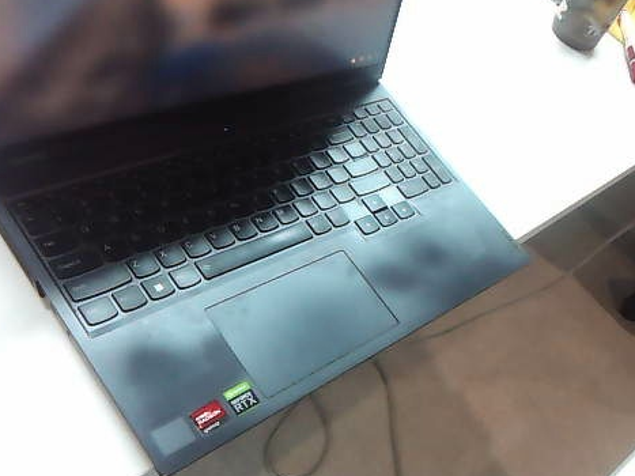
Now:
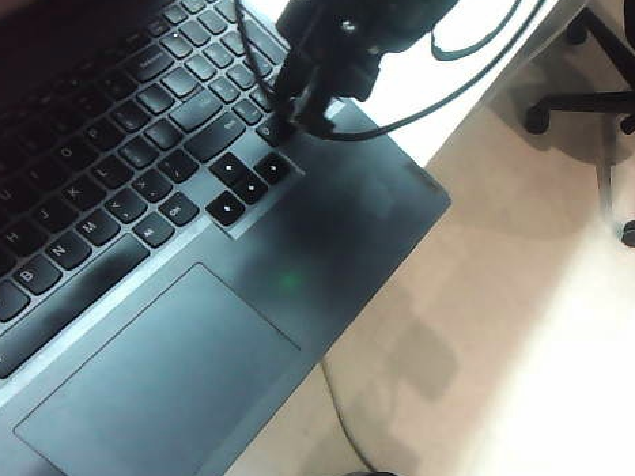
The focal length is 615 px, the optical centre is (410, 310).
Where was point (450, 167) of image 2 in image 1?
[545, 329]
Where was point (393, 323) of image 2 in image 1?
[471, 458]
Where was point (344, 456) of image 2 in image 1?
out of view
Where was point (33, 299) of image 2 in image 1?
[236, 242]
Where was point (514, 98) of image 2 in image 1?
[612, 289]
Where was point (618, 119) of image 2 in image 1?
out of view
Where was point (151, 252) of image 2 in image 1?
[314, 236]
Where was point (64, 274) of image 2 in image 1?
[259, 233]
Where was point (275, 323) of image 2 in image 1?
[384, 300]
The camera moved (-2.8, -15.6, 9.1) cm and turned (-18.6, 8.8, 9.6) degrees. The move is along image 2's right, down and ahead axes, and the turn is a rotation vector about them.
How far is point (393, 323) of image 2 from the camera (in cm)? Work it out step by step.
Match in image 1: (471, 458)
Lens distortion: small
Without the rotation = (471, 458) rotated by (18.6, -8.8, -9.6) degrees = (382, 252)
Parallax in y = 252 − 323 = -71 px
Pixels from centre = 252 − 310 = -58 px
Depth = (focal length × move down − pixels from centre × move ahead) / parallax = (615 × (-15.6) − (-58) × 9.1) / (-71) = (-9594 − (-527.8)) / (-71) = -9066.2 / (-71) = 127.7 cm
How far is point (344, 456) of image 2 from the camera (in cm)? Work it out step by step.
Match in image 1: out of view, so can't triangulate
Estimated depth ≈ 113.6 cm
